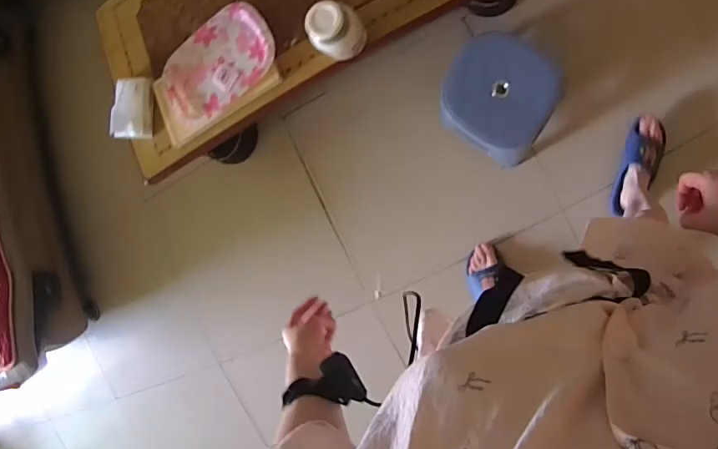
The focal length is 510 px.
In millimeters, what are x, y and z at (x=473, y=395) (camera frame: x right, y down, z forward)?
(63, 100, 278)

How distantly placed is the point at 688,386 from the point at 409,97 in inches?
48.20

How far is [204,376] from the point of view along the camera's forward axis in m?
1.658

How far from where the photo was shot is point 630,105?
45.68 inches

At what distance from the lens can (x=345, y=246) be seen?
1.468m

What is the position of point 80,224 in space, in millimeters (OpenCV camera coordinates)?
(-1032, 35, 1698)

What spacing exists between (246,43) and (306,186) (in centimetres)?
50.9

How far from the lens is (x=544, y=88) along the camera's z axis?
3.497ft

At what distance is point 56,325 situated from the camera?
1.517 metres

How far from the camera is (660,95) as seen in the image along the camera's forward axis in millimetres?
1139

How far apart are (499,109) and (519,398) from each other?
909 millimetres

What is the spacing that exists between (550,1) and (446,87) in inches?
17.91

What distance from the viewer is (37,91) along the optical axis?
1.716m

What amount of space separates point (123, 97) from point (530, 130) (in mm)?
975

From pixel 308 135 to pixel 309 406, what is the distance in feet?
3.362

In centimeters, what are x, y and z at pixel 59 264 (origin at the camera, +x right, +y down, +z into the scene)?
(-107.2, 18.0, 160.7)

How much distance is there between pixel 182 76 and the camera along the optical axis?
3.605 feet

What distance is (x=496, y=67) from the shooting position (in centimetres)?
104.8
